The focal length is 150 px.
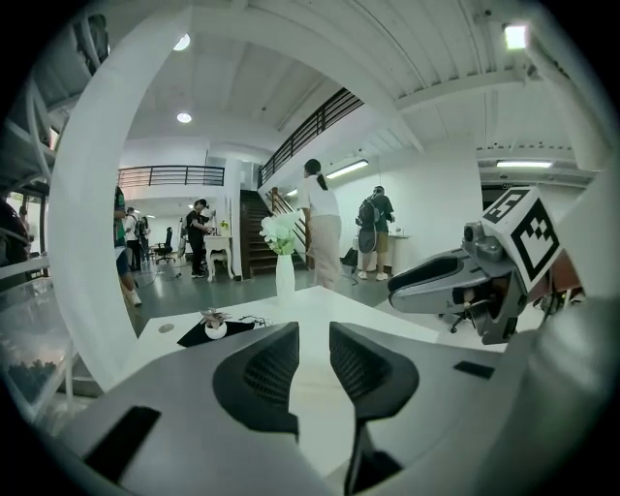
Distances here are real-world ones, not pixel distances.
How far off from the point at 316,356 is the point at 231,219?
2.516 meters

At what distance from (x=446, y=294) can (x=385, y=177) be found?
3478mm

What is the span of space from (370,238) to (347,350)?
2.553 metres

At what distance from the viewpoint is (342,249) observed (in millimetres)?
3938

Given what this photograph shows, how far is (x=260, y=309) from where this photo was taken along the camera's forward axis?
0.536m

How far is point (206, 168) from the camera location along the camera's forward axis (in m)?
4.597

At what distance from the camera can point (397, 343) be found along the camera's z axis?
6.6 centimetres

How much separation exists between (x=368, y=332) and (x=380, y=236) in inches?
102.10

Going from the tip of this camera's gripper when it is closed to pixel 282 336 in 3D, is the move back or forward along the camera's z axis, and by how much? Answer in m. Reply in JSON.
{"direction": "back", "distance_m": 0.025}

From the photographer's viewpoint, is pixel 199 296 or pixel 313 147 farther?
pixel 313 147

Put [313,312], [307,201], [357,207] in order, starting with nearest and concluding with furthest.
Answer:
[313,312] < [307,201] < [357,207]

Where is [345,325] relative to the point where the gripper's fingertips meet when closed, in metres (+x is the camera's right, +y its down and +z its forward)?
(0.017, 0.004, -0.007)

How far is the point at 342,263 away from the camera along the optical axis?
366.6cm

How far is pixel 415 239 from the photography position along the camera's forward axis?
2451 mm

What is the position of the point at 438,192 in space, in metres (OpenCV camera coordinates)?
(2.243, -1.031, 2.021)

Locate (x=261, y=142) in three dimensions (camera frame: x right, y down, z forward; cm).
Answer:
(-217.0, -459.9, 525.2)

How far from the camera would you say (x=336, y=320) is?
0.471 m

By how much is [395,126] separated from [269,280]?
122.94 inches

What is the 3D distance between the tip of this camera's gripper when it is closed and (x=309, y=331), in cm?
36.1

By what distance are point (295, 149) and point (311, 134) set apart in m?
0.682

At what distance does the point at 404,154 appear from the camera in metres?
2.376

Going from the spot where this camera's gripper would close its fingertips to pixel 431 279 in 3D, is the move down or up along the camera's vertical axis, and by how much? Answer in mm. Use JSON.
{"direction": "up", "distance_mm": 23}

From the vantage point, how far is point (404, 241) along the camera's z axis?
2.326m

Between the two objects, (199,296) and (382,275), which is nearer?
(199,296)

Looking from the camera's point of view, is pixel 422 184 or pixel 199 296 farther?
pixel 422 184

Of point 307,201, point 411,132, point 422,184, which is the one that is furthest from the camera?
point 422,184

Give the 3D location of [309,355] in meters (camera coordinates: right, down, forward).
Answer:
(-0.006, 0.260, 0.317)
